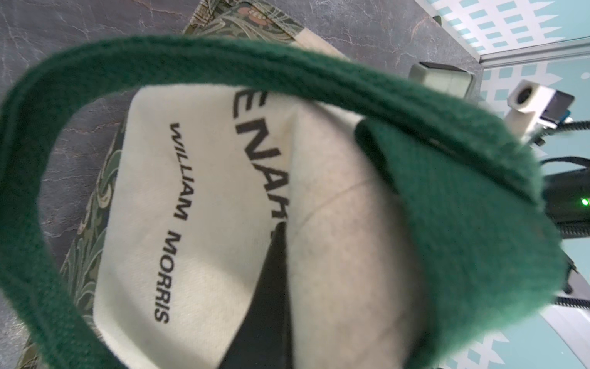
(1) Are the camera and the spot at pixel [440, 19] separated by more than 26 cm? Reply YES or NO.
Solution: YES
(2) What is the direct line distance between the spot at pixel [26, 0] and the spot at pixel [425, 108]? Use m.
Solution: 0.317 m
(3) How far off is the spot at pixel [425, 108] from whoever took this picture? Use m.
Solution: 0.063 m
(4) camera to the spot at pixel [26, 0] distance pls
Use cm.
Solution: 19.8 cm
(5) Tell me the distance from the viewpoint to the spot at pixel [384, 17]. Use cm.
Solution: 50.0 cm
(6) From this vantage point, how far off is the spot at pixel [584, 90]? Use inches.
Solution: 27.7 in
